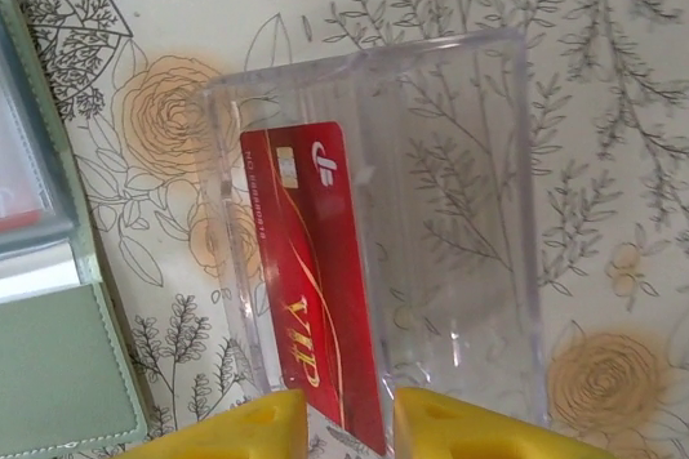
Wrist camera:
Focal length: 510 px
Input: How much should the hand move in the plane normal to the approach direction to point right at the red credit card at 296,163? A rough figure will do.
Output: Left: 13 mm; up: 30 mm
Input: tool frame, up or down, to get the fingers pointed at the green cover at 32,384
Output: Down
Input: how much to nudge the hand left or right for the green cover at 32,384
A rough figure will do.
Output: Left: 106 mm
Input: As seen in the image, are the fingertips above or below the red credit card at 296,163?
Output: Below
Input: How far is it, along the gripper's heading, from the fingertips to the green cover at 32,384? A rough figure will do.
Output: Around 61 mm
